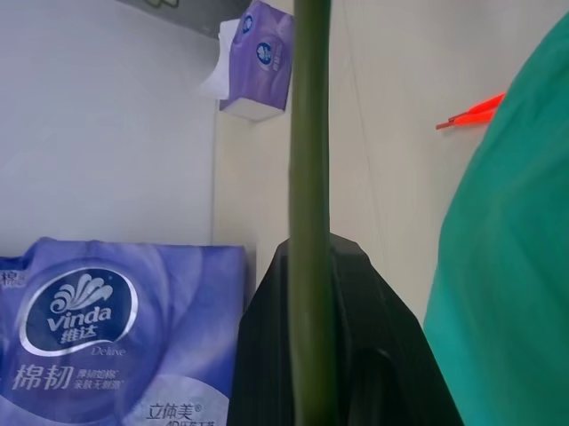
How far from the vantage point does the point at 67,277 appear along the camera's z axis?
0.383 metres

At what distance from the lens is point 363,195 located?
0.933ft

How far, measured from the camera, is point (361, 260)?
74 millimetres

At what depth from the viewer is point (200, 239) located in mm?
588

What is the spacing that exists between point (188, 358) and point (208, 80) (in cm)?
34.6

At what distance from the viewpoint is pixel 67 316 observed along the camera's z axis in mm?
369

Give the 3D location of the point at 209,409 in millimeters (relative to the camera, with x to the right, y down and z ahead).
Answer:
(-76, 198, 351)

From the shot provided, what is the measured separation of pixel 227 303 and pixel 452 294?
26.2 centimetres

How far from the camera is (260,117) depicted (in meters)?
0.468

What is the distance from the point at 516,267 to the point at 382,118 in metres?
0.170

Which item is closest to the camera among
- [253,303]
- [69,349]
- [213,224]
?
[253,303]

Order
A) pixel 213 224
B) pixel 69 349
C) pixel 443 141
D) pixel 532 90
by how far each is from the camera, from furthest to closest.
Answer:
pixel 213 224 > pixel 69 349 > pixel 443 141 > pixel 532 90

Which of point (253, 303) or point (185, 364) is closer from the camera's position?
point (253, 303)

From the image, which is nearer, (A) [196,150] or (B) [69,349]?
(B) [69,349]

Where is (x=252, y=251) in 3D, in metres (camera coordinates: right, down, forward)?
(-0.040, 0.048, 0.448)

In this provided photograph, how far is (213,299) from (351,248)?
0.332 meters

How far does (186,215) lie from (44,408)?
32.4 cm

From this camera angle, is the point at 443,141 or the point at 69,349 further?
the point at 69,349

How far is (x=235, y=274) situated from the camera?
401 millimetres

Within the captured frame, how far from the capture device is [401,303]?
69mm

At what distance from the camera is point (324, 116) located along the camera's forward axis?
6.5 cm

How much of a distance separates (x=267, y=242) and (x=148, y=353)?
0.174 metres

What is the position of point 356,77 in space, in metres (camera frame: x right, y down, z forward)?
(0.065, -0.124, 0.315)
